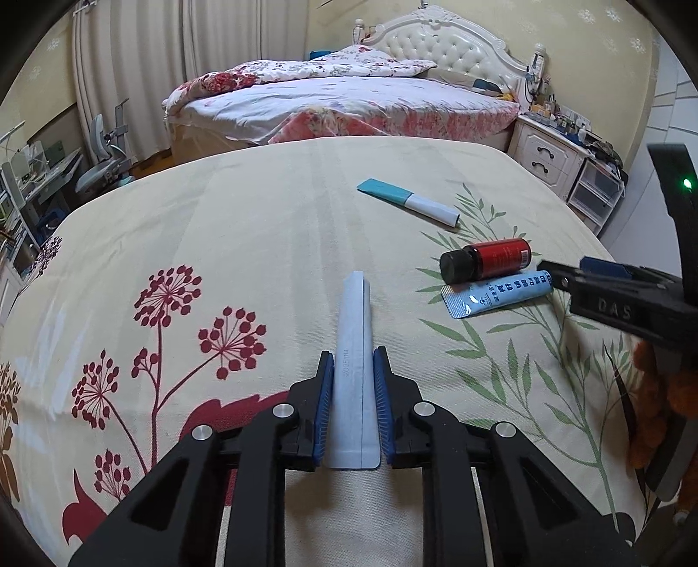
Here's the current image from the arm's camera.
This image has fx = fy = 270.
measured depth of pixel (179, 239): 184 mm.
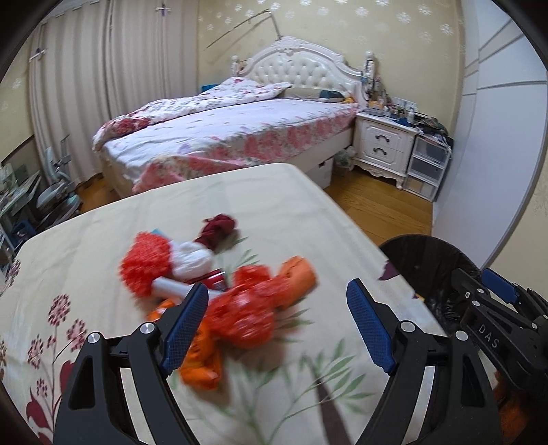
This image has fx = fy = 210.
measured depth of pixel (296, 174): 381 mm.
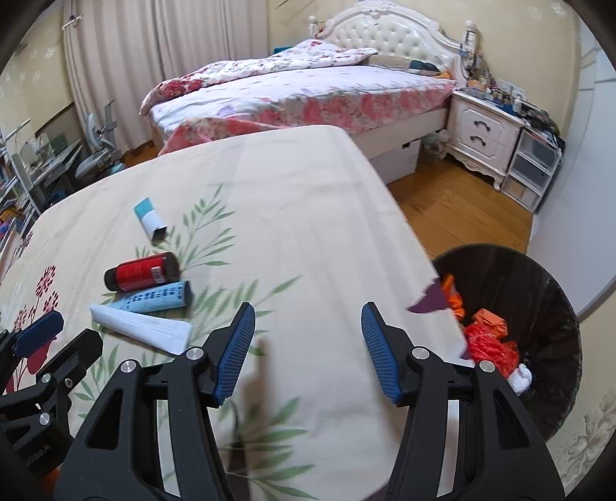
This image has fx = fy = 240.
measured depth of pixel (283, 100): 586 mm.
